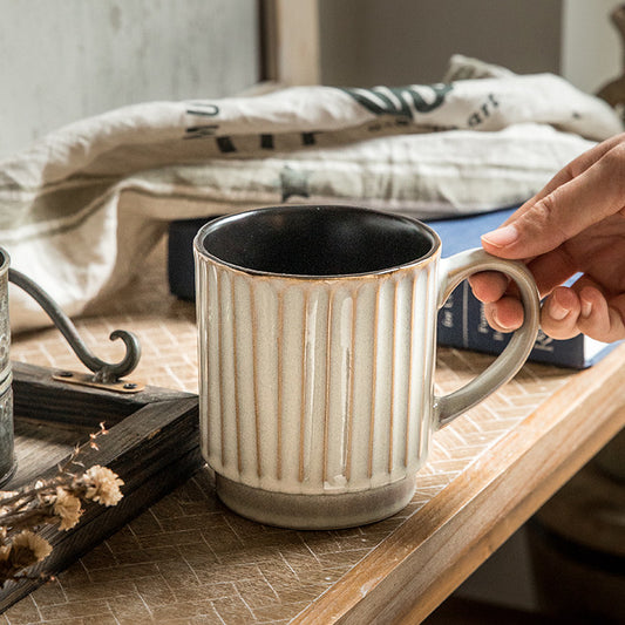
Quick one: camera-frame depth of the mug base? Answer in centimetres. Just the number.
54.0
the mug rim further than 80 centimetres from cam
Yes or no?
no
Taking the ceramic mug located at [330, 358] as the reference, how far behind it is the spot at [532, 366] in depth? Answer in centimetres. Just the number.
18.6
